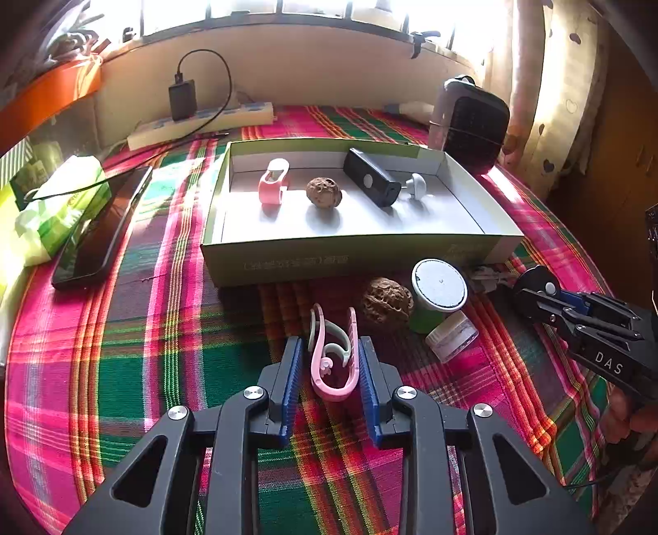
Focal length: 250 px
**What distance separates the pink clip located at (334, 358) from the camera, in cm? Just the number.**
12.3

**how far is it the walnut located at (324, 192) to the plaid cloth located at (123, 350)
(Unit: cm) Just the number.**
17.6

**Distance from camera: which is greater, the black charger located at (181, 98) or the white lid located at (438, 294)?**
black charger

